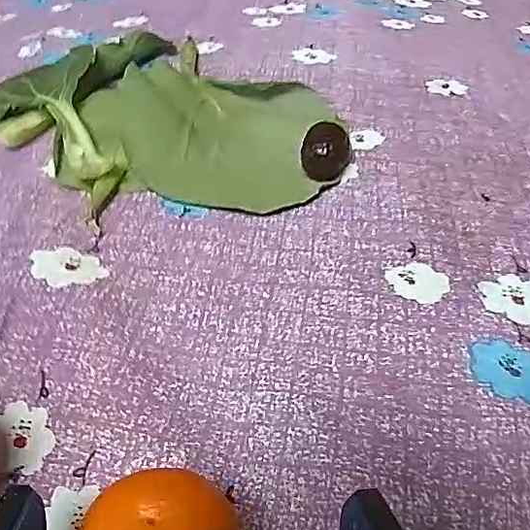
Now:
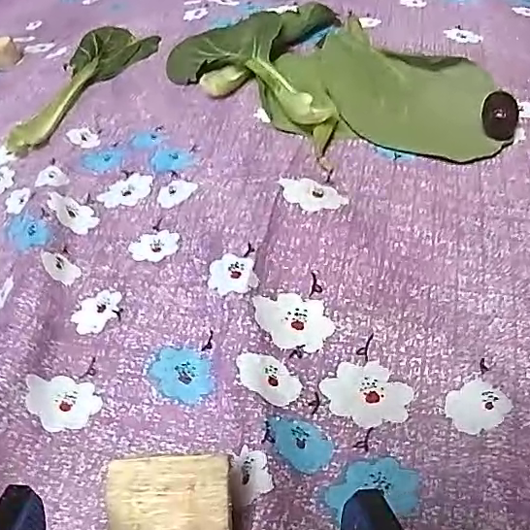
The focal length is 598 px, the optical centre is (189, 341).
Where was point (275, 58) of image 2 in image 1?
[81, 99]
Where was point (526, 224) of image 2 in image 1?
[331, 292]
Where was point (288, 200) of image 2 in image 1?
[36, 277]
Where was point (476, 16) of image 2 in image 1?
[335, 32]
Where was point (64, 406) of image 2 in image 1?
out of view
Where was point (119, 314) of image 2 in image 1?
out of view
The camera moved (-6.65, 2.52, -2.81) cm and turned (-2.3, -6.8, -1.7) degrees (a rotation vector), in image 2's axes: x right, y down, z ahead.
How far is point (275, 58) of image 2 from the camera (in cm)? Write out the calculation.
In image 1: (81, 99)
Lens distortion: too large to triangulate
Estimated depth ≈ 31.7 cm
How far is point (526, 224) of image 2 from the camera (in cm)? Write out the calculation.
In image 1: (331, 292)
Lens distortion: too large to triangulate
Estimated depth ≈ 20.6 cm
